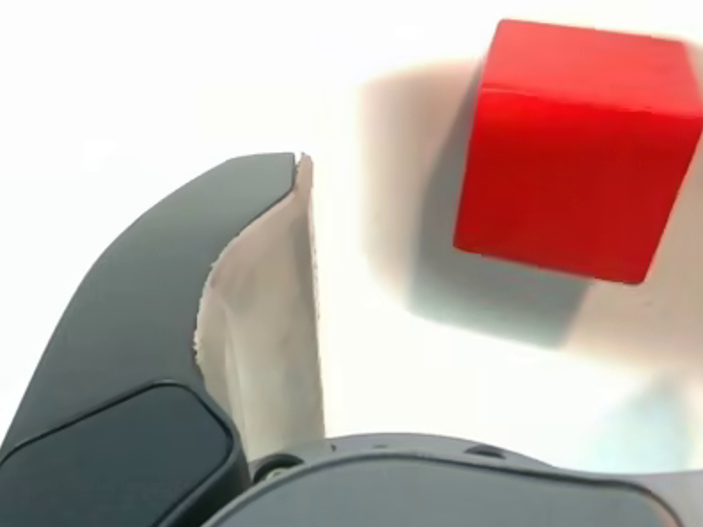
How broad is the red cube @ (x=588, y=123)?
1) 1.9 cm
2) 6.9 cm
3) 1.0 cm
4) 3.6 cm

4)

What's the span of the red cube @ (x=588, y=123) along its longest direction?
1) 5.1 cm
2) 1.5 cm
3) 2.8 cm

1)

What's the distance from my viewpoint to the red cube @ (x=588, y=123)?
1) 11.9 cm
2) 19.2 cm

1)

